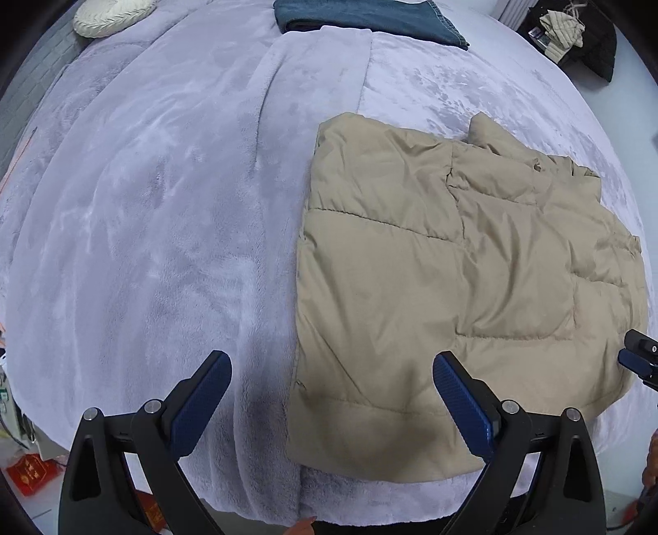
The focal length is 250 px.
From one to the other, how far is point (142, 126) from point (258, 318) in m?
0.322

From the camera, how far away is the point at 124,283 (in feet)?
0.637

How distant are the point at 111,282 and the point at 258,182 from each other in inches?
7.32

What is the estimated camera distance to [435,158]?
0.207m

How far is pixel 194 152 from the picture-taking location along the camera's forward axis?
234 millimetres

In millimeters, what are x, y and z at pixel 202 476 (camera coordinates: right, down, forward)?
(-115, 177, 160)

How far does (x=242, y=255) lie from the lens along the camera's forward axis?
0.216m

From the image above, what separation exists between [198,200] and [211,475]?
0.261 metres

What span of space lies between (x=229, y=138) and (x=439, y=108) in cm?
29.9

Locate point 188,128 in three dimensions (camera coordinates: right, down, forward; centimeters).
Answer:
(-17.6, -18.8, 24.1)

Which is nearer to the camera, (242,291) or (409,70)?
(242,291)

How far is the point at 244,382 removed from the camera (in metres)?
0.183

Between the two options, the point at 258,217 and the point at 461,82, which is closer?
the point at 258,217

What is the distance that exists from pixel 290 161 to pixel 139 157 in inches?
7.81

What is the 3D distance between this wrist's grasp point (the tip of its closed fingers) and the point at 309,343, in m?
0.044

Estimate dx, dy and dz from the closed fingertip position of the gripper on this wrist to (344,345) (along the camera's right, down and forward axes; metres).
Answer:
(0.010, 0.009, 0.038)

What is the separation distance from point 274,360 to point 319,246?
0.313ft

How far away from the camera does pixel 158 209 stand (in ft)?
0.707

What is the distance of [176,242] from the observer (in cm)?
21.1

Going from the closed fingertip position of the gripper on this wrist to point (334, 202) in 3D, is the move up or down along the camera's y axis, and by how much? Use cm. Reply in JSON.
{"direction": "up", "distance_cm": 9.5}

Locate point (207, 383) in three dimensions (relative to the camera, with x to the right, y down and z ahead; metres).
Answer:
(-0.049, 0.041, 0.088)

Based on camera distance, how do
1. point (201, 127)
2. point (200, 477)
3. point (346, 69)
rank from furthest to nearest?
1. point (346, 69)
2. point (201, 127)
3. point (200, 477)

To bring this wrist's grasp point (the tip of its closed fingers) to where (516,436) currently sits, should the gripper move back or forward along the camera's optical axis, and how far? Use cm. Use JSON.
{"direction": "back", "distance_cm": 8.2}

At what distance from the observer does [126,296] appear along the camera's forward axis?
191mm

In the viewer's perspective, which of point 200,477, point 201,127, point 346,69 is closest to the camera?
point 200,477

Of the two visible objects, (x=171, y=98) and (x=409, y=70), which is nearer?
(x=171, y=98)

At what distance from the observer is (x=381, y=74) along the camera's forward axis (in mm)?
307
